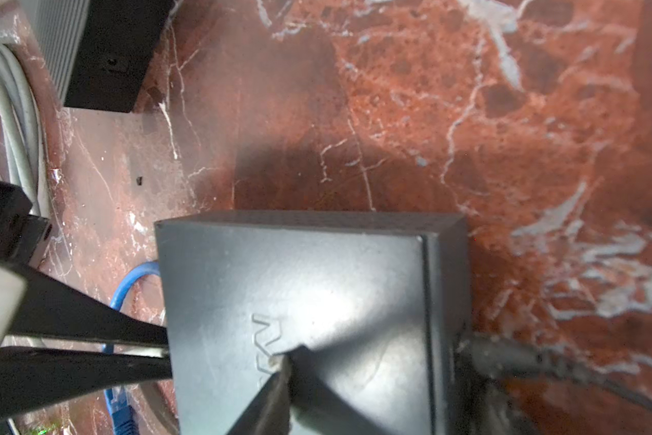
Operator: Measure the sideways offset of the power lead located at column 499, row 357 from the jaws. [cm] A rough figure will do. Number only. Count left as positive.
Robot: -3
